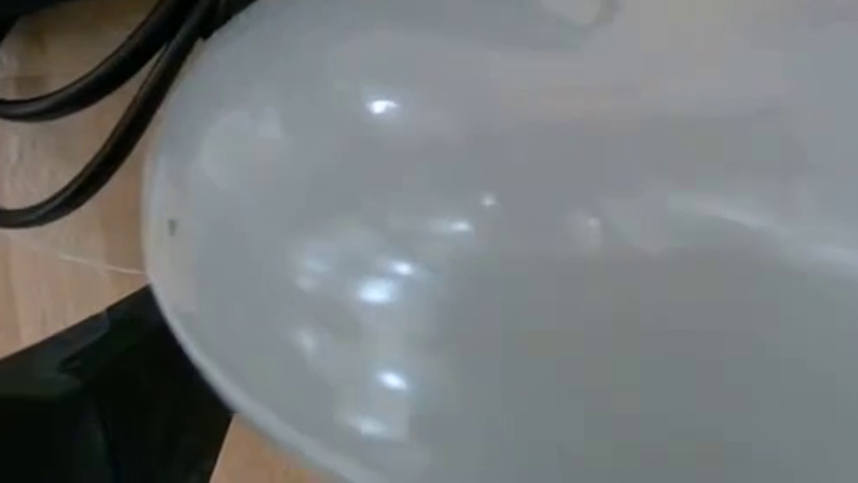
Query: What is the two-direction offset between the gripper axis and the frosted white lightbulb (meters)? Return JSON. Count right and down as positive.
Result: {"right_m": 0.007, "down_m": -0.030}
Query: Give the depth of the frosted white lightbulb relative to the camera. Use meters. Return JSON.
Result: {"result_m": 0.068}
